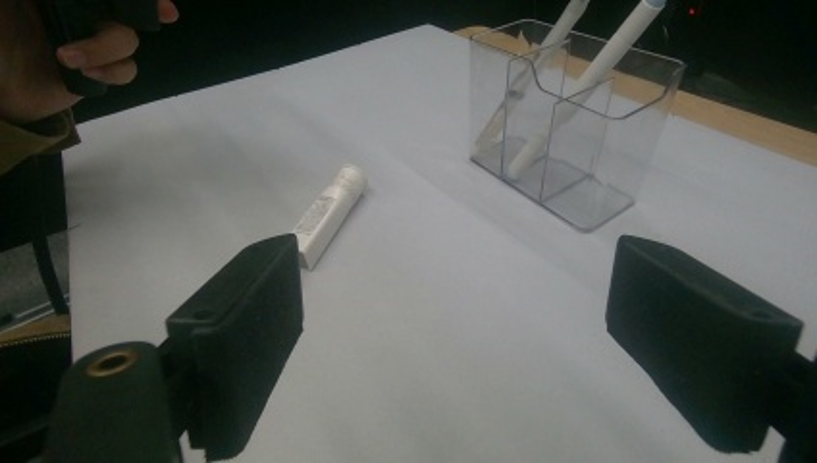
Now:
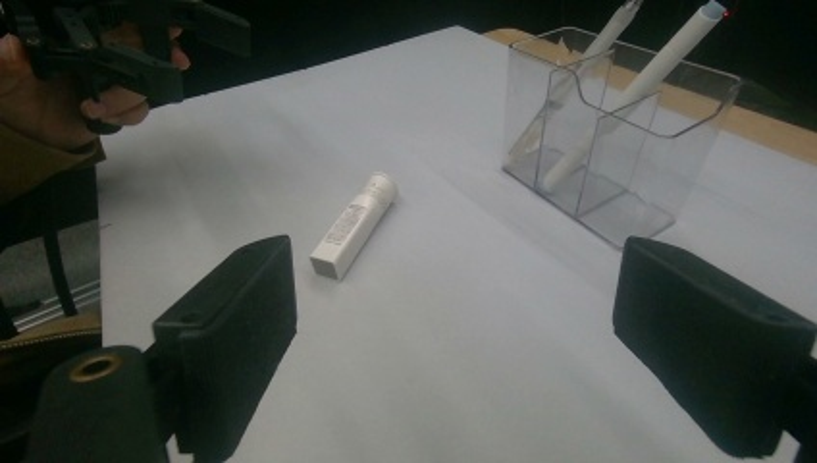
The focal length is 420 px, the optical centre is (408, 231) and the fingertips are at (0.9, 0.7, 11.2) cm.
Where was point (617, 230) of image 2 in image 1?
[580, 213]
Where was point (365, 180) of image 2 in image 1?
[335, 172]
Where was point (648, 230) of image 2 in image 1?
[609, 212]
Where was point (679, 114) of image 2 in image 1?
[630, 100]
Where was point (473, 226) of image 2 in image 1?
[441, 214]
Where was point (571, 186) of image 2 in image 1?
[535, 173]
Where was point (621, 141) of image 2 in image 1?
[578, 127]
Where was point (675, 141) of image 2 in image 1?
[625, 123]
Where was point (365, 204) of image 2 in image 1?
[335, 195]
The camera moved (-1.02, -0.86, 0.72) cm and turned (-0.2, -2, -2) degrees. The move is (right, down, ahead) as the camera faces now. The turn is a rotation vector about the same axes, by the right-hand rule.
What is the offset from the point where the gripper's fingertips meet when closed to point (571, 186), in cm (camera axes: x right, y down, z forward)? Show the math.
Same point in image 1: (535, 173)
Lens distortion: small
With the camera's turn undone = (535, 173) rotated by (0.2, 2, 2) degrees = (553, 176)
Shift in x = 553 - 571 = -18 px
Pixels from centre = 553 - 408 = 145 px
Depth = (focal length × move right - pixels from centre × move ahead) / shift = (420 × (-1.02) - 145 × 0.72) / (-18) = (-428.4 - 104.4) / (-18) = -532.8 / (-18) = 29.6 cm
Right of the camera = (x - centre x) × depth / focal length = (571 - 408) × 29.6 / 420 = 11.5 cm
Down from the camera = (y - centre y) × depth / focal length = (186 - 231) × 29.6 / 420 = -3.2 cm
From the fingertips = (right, down, depth) - fingertips = (11.5, -3.2, 29.6) - (0.9, 0.7, 11.2) = (10.6, -3.9, 18.4) cm
Between the fingers? no
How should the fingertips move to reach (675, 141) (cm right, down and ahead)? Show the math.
Same point in image 1: (625, 123)
Lens distortion: small
With the camera's turn undone = (625, 123) rotated by (0.2, 2, 2) degrees = (648, 127)
Shift in x = 648 - 675 = -27 px
Pixels from centre = 648 - 408 = 240 px
Depth = (focal length × move right - pixels from centre × move ahead) / shift = (420 × (-1.02) - 240 × 0.72) / (-27) = (-428.4 - 172.8) / (-27) = -601.2 / (-27) = 22.3 cm
Right of the camera = (x - centre x) × depth / focal length = (675 - 408) × 22.3 / 420 = 14.2 cm
Down from the camera = (y - centre y) × depth / focal length = (141 - 231) × 22.3 / 420 = -4.8 cm
From the fingertips = (right, down, depth) - fingertips = (14.2, -4.8, 22.3) - (0.9, 0.7, 11.2) = (13.3, -5.5, 11.1) cm
Between the fingers? no
